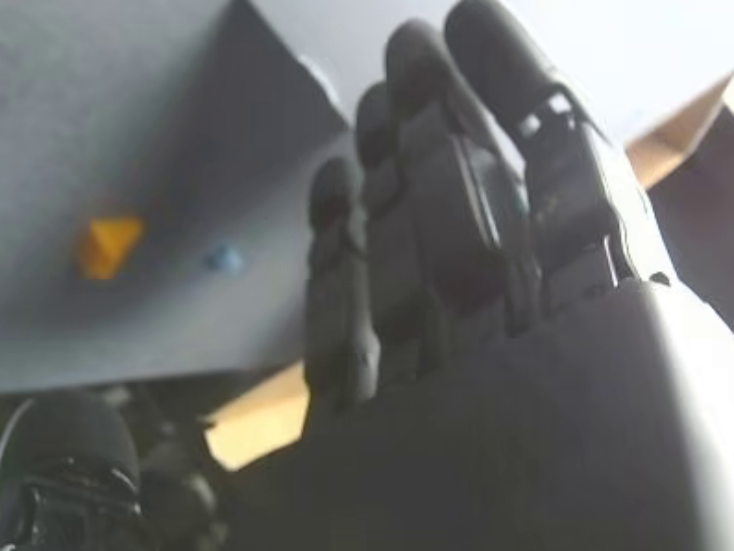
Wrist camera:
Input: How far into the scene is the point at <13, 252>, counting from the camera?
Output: Roughly 13.5 in.
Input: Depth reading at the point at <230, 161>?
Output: Roughly 15.6 in.
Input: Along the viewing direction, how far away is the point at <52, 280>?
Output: Roughly 15.2 in.
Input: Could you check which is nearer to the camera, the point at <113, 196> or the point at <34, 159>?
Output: The point at <34, 159>.
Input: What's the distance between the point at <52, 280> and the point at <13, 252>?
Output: Roughly 1.9 in.
